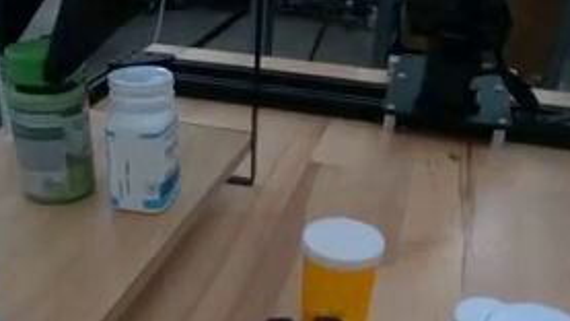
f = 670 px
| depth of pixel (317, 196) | 0.558 m |
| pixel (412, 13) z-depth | 0.664 m |
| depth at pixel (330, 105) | 0.728 m |
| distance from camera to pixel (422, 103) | 0.698 m |
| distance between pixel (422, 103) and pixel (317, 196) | 0.199 m |
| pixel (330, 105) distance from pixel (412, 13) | 0.127 m |
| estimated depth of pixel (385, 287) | 0.445 m |
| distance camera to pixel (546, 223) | 0.538 m |
